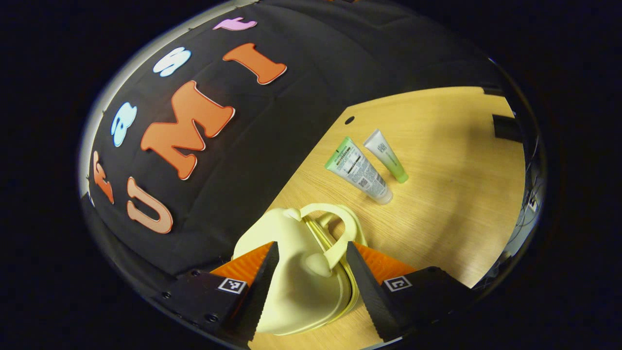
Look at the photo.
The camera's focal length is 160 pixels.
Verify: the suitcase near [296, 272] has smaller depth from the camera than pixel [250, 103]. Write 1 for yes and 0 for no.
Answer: 1
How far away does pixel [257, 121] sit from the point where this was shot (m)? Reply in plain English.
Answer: Pixel [257, 121] appears at a camera distance of 0.601 metres.
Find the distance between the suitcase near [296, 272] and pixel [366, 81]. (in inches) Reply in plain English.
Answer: Between the suitcase near [296, 272] and pixel [366, 81], the distance is 38.5 inches.
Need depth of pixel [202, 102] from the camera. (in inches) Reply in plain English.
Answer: Pixel [202, 102] is at a depth of 18.1 inches.
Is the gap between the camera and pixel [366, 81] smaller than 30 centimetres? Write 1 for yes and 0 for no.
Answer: 0
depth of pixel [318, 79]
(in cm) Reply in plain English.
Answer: The camera sees pixel [318, 79] at a depth of 63.4 centimetres.
